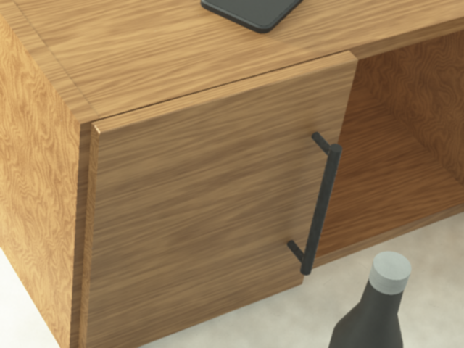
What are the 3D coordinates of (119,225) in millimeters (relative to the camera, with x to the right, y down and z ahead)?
(-93, 43, 973)

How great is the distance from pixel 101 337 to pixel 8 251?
6.20 inches

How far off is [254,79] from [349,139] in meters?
0.407

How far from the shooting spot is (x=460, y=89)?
126.9 cm

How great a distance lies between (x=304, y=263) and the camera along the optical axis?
43.51 inches

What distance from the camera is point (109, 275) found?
3.317ft

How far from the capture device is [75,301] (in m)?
1.033

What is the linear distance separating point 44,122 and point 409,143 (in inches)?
20.99

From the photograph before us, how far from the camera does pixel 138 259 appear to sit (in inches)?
40.04

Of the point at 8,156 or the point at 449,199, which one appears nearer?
the point at 8,156

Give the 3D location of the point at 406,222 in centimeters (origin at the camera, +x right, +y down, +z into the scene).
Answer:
(18.7, 5.2, 125.8)

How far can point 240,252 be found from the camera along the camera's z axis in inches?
43.10

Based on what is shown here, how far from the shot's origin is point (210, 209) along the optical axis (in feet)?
3.364

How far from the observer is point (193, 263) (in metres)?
1.066

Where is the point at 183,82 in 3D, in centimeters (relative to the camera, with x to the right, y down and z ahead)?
(-3.9, -7.4, 94.4)

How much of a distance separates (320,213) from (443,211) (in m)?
0.269

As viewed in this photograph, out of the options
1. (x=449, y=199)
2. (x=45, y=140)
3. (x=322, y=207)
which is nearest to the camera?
(x=45, y=140)

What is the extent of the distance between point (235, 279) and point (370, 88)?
1.283ft

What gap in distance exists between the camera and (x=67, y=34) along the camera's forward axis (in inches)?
38.23

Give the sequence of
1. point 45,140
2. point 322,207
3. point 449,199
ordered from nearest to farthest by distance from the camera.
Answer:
point 45,140
point 322,207
point 449,199

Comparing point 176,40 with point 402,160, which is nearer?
point 176,40

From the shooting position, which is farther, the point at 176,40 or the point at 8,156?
the point at 8,156

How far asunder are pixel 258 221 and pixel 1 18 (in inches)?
11.56
